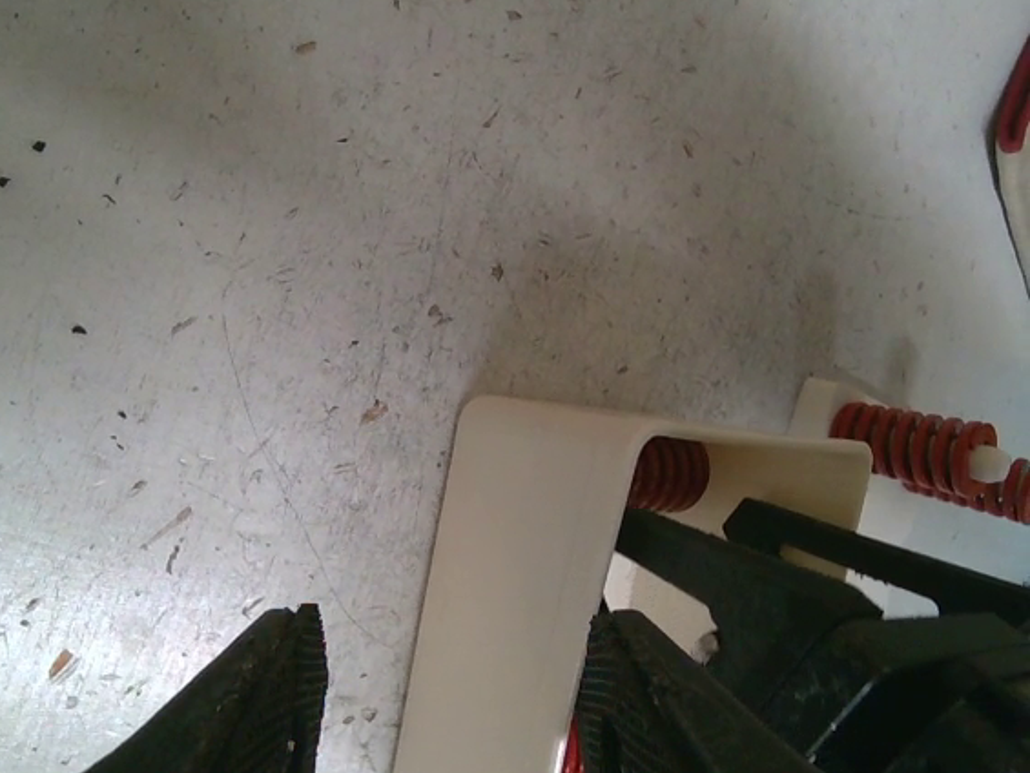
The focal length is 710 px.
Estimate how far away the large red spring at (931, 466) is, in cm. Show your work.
Physical span ~ 3.2 cm
Opposite edges: (924, 493), (946, 418)
Apparent span = sqrt((946 - 924)**2 + (493 - 418)**2) = 78 px
Depth = focal length * physical span / apparent span = 710 * 3.2 / 78 = 29.1 cm
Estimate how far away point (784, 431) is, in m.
0.314
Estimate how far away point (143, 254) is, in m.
0.154
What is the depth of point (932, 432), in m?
0.278
